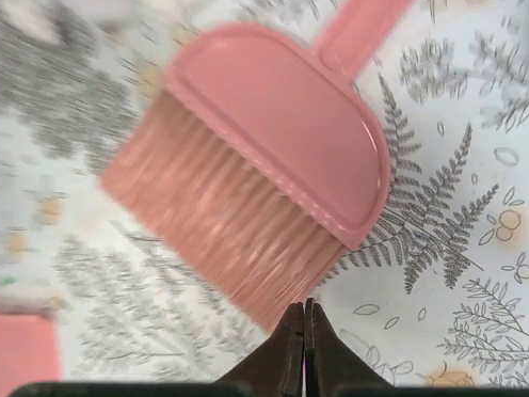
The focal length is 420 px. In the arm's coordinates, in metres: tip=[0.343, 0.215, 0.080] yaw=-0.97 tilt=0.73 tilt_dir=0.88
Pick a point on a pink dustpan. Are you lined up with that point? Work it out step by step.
Pink dustpan: at (12, 347)
Where the gripper would land if it went straight down: (335, 278)
Offset right in the image ≈ -0.206 m
Offset up in the image ≈ -0.056 m
Image right, in the arm's axes = (cos(yaw), sin(yaw)) = (cos(-0.97), sin(-0.97)) = (0.565, -0.825)
Image up, in the arm's axes = (-sin(yaw), cos(yaw)) = (0.825, 0.565)
Move = offset right × image right + offset up × image up = -0.206 × (0.565, -0.825) + (-0.056) × (0.825, 0.565) = (-0.163, 0.138) m
Target = tip + move = (0.343, 0.215) + (-0.163, 0.138) = (0.180, 0.353) m
Distance to move = √((-0.163)² + 0.138²) = 0.214 m
Lined up (within 0.02 m)? 0.214 ≥ 0.02, so no
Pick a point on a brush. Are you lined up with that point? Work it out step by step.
Brush: at (253, 165)
Where the gripper would land if it went straight down: (335, 278)
Offset right in the image ≈ -0.037 m
Offset up in the image ≈ 0.053 m
Image right, in the arm's axes = (cos(yaw), sin(yaw)) = (cos(-0.97), sin(-0.97)) = (0.565, -0.825)
Image up, in the arm's axes = (-sin(yaw), cos(yaw)) = (0.825, 0.565)
Move = offset right × image right + offset up × image up = -0.037 × (0.565, -0.825) + 0.053 × (0.825, 0.565) = (0.023, 0.060) m
Target = tip + move = (0.343, 0.215) + (0.023, 0.060) = (0.366, 0.275) m
Distance to move = √(0.023² + 0.060²) = 0.064 m
Lined up (within 0.02 m)? 0.064 ≥ 0.02, so no
